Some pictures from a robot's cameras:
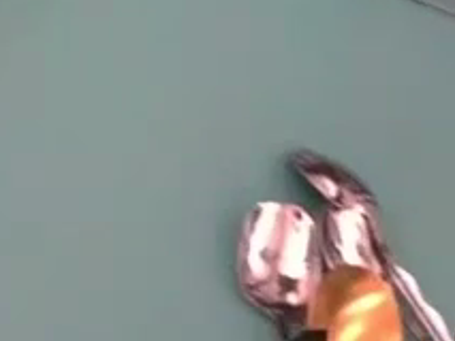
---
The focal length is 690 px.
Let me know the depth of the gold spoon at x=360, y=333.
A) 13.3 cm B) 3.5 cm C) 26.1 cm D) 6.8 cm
C
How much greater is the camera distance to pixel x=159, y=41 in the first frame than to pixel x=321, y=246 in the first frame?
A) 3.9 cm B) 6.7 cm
B
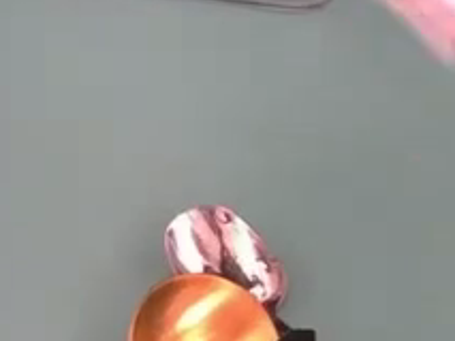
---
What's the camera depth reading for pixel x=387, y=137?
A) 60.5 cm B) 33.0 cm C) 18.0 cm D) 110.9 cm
B
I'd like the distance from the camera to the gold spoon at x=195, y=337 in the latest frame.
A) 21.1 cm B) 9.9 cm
A
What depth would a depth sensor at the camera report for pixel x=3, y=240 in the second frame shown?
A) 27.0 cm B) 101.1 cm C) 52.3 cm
A
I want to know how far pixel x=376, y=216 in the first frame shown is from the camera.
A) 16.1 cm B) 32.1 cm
B
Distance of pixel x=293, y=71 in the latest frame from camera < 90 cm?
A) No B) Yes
B
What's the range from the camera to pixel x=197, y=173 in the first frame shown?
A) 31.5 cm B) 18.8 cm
A
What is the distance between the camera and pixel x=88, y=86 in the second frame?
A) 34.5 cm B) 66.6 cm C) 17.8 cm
A
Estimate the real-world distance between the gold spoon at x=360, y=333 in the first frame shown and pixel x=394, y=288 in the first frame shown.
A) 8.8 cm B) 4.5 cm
B
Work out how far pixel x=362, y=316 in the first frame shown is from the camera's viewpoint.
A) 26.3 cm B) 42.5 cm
A
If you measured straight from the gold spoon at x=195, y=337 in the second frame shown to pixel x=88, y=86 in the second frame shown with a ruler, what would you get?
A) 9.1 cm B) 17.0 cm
B
